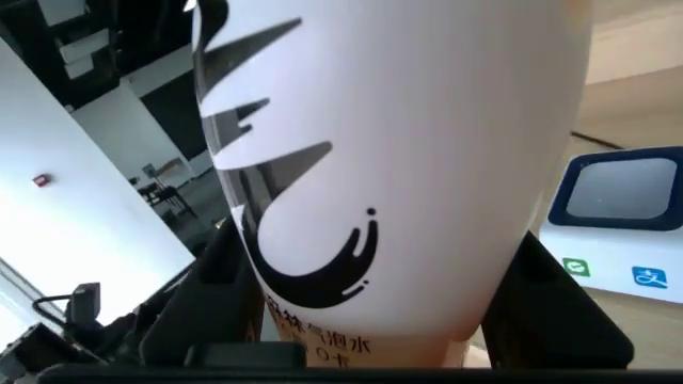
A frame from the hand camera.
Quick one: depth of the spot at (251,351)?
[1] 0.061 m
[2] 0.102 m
[1]
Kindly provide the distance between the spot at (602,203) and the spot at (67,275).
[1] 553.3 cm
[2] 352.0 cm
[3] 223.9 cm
[2]
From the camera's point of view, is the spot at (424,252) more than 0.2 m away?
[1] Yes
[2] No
[2]
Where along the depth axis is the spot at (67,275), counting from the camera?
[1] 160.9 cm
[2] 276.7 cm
[2]
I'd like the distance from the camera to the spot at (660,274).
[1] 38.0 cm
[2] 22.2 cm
[2]
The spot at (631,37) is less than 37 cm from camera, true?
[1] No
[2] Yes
[1]
